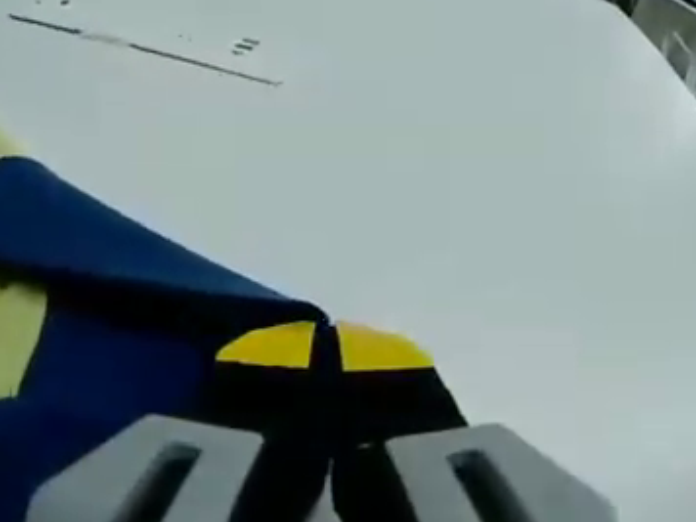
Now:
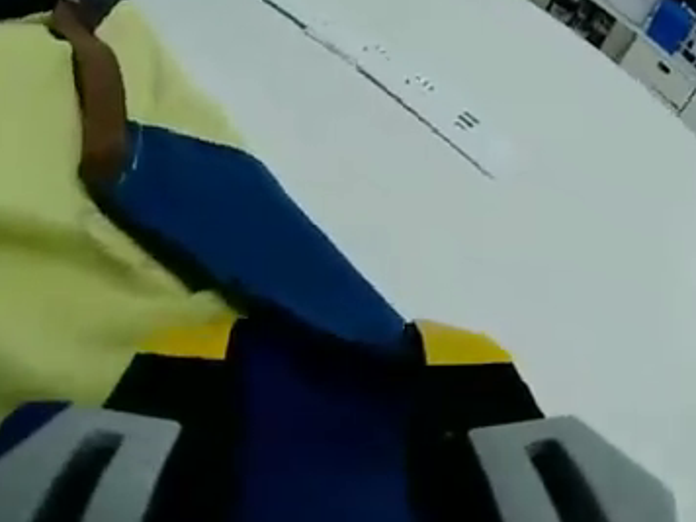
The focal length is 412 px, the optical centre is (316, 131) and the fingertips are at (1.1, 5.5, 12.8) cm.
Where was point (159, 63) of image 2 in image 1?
out of view
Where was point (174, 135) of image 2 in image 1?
out of view
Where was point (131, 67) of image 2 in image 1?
out of view
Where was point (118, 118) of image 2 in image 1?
out of view
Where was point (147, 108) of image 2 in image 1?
out of view
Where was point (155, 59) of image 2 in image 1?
out of view
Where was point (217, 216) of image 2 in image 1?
[9, 215]
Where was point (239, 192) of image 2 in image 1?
[21, 189]
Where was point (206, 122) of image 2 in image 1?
out of view
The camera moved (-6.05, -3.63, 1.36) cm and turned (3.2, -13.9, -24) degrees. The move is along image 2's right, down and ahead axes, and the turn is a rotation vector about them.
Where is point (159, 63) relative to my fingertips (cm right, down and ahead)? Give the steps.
Match in image 1: out of view, so can't triangulate
Depth by eye ≈ 19.9 cm
Right of the camera ≈ -8.1 cm
Down from the camera ≈ -3.5 cm
From the fingertips = (right, down, depth) − fingertips = (-8.1, -3.5, 19.9) − (1.1, 5.5, 12.8) = (-9.2, -9.0, 7.1) cm
Between the fingers? no
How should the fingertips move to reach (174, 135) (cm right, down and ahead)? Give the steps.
Match in image 1: out of view, so can't triangulate
Depth by eye ≈ 16.2 cm
Right of the camera ≈ -5.8 cm
Down from the camera ≈ 0.2 cm
From the fingertips = (right, down, depth) − fingertips = (-5.8, 0.2, 16.2) − (1.1, 5.5, 12.8) = (-6.9, -5.3, 3.4) cm
Between the fingers? no
